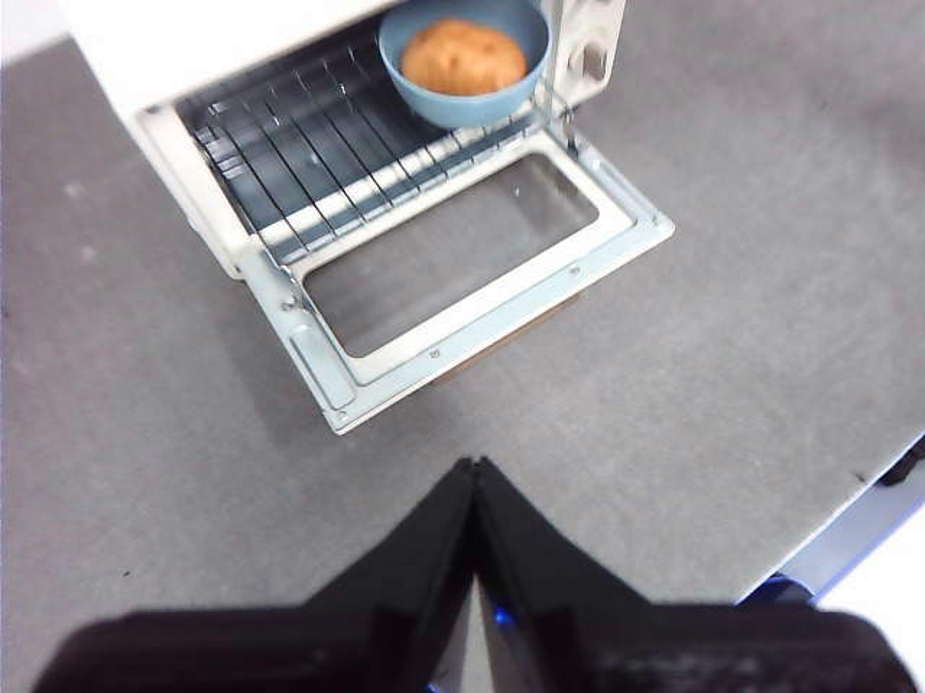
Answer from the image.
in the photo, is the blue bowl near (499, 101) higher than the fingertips yes
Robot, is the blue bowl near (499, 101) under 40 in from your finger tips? yes
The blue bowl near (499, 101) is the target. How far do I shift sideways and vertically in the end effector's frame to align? right: 0.7 in, up: 2.8 in
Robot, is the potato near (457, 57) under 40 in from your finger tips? yes
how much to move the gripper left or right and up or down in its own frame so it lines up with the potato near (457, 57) left: 0.5 in, up: 4.0 in
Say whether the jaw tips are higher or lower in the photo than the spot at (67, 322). lower
